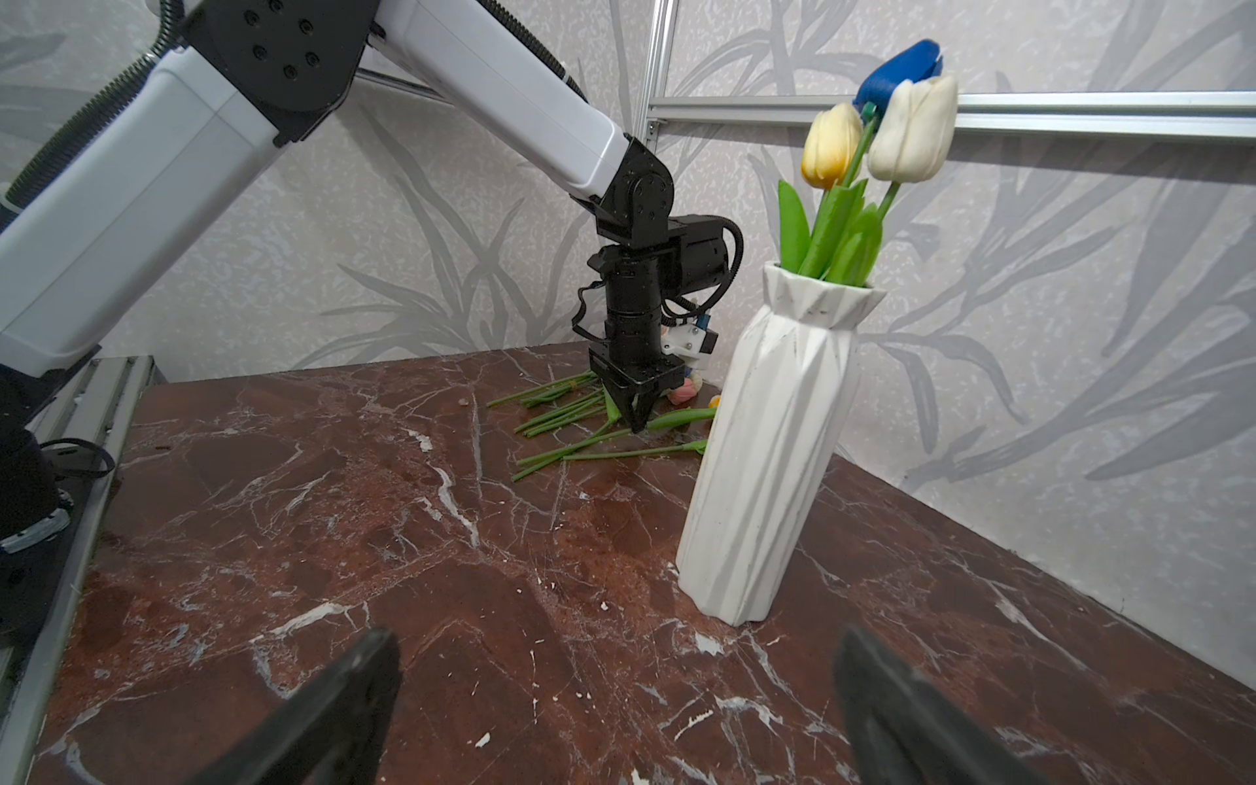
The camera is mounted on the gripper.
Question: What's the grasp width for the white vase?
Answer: 0.077 m

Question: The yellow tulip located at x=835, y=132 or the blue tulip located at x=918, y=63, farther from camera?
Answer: the yellow tulip

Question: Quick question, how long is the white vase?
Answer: 0.237 m

